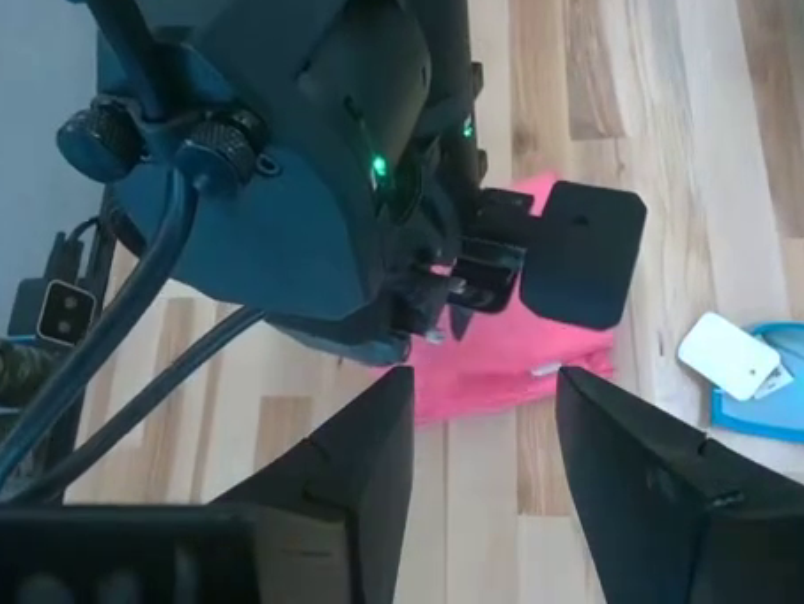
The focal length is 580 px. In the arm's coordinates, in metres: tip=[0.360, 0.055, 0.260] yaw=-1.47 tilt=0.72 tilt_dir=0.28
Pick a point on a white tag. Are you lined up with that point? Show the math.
White tag: pixel (734, 356)
Where the gripper would land if lowered straight down: (516, 462)
Offset right in the picture ~ 0.133 m
Offset up in the picture ~ 0.058 m
Picture right, in the arm's axes = (cos(yaw), sin(yaw)) = (cos(-1.47), sin(-1.47)) = (0.101, -0.995)
Picture up, in the arm's axes = (-sin(yaw), cos(yaw)) = (0.995, 0.101)
Move = offset right * picture right + offset up * picture up = 0.133 * (0.101, -0.995) + 0.058 * (0.995, 0.101) = (0.071, -0.126) m
Target = tip + move = (0.360, 0.055) + (0.071, -0.126) = (0.431, -0.071) m
Length of the move = sqrt(0.071**2 + (-0.126)**2) = 0.145 m
Lined up (within 0.02 m)? 0.145 >= 0.02, so no
